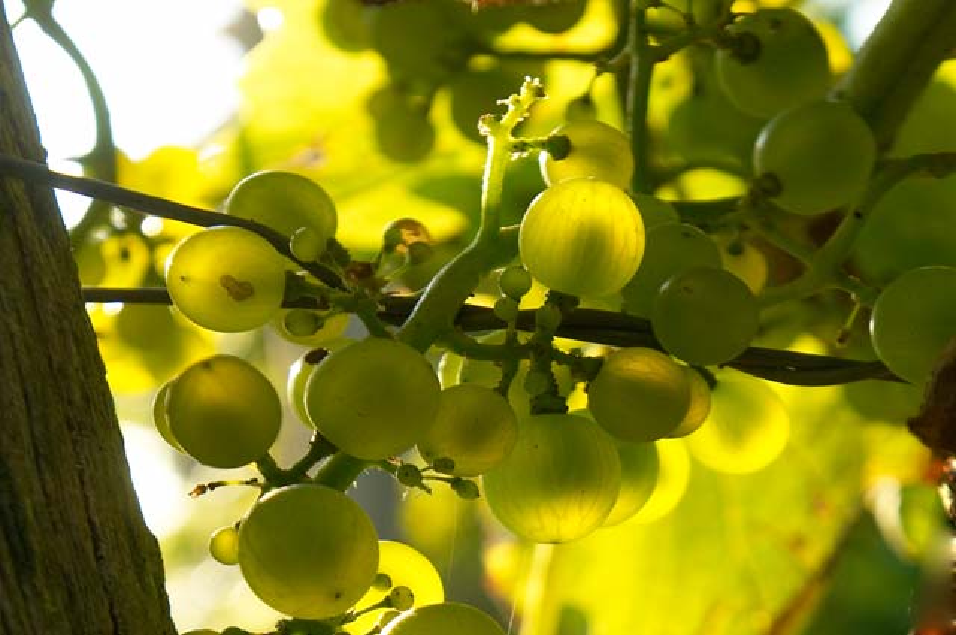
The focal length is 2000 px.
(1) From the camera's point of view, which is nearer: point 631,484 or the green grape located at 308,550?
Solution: the green grape located at 308,550
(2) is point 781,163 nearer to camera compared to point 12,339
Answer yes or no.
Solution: no
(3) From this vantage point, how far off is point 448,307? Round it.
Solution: 25 cm
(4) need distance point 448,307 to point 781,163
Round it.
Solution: 6 cm
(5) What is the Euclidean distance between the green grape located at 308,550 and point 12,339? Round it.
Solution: 4 cm
